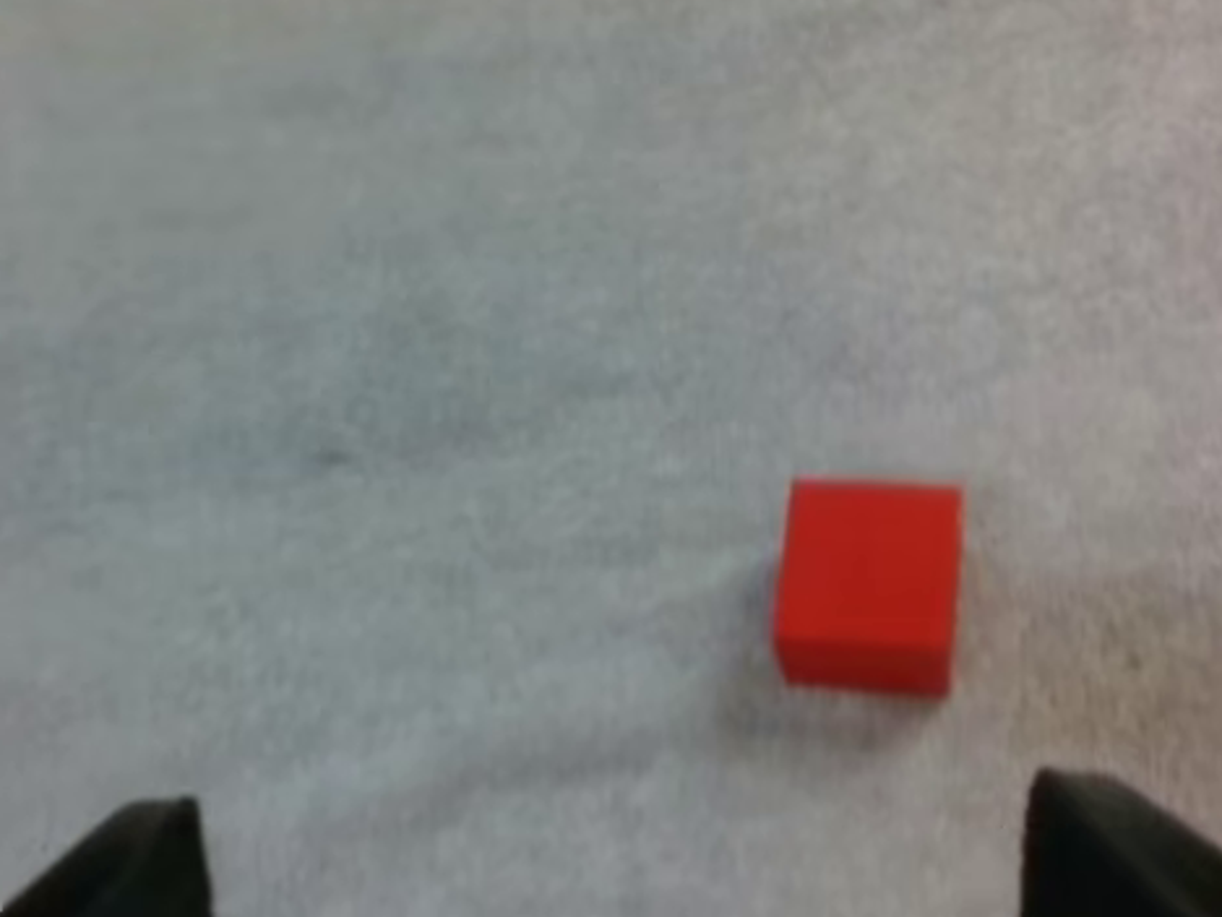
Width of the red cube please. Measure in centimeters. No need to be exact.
4 centimeters
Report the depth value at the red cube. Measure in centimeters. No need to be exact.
36 centimeters
